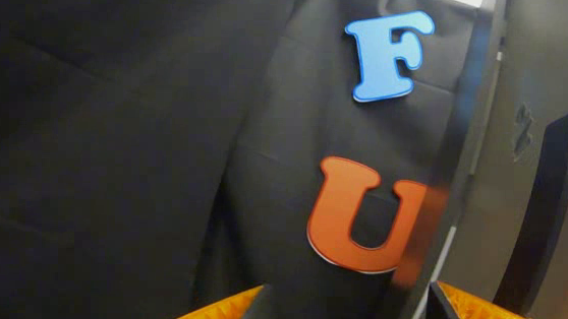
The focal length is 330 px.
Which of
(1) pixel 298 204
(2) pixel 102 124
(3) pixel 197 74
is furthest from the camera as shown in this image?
(1) pixel 298 204

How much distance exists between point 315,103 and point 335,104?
0.058 m

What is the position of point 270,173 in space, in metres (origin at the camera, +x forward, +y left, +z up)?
(0.830, 0.036, -0.040)

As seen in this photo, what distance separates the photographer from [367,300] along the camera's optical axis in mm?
769

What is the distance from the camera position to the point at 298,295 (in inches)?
31.56

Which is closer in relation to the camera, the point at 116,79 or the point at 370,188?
the point at 116,79

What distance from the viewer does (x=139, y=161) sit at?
0.581 m

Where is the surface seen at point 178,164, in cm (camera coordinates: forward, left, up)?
(66.6, 22.5, -1.2)

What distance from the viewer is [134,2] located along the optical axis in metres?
0.455

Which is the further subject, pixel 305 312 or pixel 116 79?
pixel 305 312

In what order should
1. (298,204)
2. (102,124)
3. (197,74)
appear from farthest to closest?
(298,204), (197,74), (102,124)

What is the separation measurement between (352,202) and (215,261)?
0.404 meters

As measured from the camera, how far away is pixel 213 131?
737 mm

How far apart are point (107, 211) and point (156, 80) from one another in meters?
0.285

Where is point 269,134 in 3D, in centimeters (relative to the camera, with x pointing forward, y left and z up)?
(84.1, 4.0, 7.2)

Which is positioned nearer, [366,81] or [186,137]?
[186,137]

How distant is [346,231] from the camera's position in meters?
0.816

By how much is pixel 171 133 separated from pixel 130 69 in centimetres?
17.6

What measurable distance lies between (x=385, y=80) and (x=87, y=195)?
2.577ft

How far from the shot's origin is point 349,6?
91.6 centimetres

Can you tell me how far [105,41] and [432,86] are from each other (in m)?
0.795

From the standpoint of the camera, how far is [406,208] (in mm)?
784

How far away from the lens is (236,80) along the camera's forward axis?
774mm
